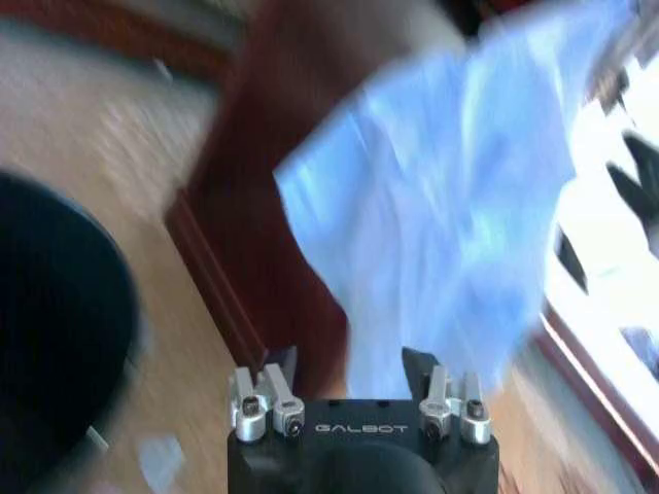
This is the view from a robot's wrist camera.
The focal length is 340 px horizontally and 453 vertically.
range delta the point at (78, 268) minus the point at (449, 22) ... -13.3 cm
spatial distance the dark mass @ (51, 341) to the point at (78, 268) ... 8.1 cm
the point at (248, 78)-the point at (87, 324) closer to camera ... the point at (87, 324)
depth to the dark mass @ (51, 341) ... 35.3 cm
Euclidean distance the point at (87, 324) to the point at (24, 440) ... 12.8 cm
